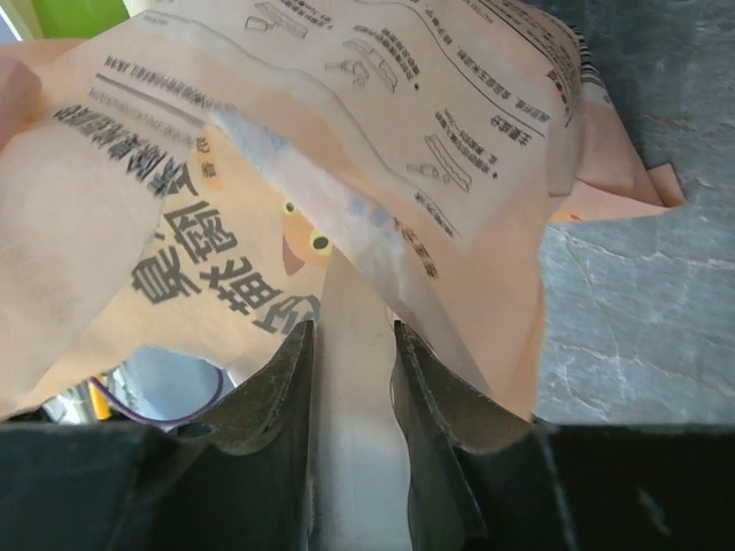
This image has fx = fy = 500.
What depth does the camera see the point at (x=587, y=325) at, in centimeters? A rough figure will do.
Approx. 30 centimeters
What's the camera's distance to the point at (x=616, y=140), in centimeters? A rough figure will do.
Approx. 23 centimeters
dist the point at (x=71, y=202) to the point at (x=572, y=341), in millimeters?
Approx. 277 millimeters
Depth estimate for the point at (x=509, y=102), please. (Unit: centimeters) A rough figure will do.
Approx. 18 centimeters
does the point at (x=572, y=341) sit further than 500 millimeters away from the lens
No
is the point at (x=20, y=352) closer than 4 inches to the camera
No
